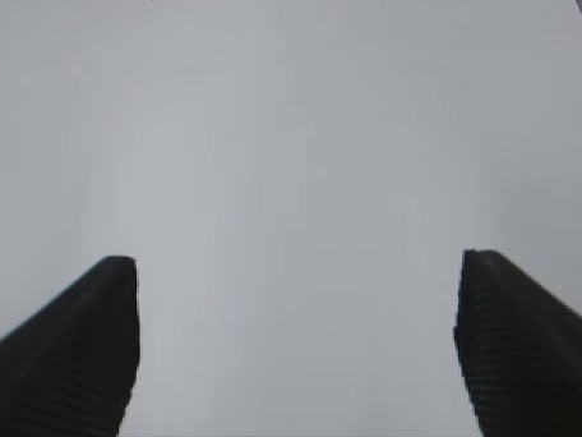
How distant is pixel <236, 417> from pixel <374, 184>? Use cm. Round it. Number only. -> 17
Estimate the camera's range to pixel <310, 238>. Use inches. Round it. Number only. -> 15
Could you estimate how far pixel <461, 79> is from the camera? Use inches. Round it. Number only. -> 19
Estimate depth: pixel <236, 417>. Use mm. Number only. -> 334
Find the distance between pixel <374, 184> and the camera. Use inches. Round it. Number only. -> 16
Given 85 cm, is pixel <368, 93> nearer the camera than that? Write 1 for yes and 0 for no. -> 1
